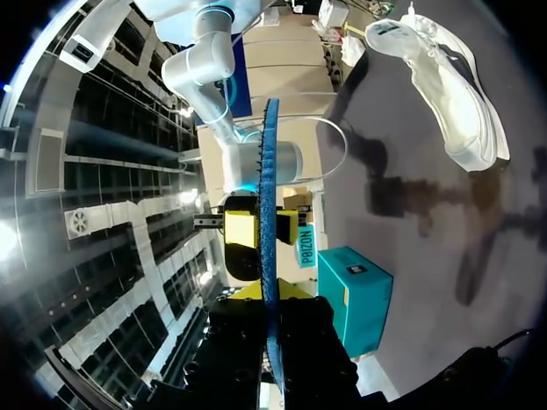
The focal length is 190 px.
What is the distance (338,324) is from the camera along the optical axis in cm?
62.4

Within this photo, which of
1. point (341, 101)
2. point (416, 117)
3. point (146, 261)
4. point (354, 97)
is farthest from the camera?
point (146, 261)

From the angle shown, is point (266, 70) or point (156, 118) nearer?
point (266, 70)

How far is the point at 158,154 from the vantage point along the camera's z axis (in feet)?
18.21

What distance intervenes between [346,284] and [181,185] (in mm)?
7751

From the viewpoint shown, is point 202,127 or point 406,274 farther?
point 202,127

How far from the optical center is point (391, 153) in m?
0.38

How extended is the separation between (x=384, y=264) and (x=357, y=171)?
1.062ft

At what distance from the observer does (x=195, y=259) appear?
7.20 m

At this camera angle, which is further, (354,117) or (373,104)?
(354,117)

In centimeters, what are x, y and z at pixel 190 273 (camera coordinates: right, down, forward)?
(-338.5, 277.0, 663.3)

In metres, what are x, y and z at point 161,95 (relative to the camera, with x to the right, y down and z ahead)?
(-4.343, -4.289, 5.296)

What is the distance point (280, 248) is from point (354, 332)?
220.0cm

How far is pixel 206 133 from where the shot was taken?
6.673 ft

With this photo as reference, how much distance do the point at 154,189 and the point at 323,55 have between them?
6.17 metres

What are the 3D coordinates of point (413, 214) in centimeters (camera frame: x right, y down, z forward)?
(30.9, 2.0, 32.6)

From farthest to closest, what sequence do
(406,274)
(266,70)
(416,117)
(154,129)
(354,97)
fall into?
1. (154,129)
2. (266,70)
3. (354,97)
4. (406,274)
5. (416,117)

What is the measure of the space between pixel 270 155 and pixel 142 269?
19.956 ft

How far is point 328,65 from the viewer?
1.95m

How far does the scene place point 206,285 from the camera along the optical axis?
7.66 metres

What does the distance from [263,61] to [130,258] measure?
5619 mm

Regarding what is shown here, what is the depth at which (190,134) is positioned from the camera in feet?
24.70

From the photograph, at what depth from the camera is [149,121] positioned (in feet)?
16.21
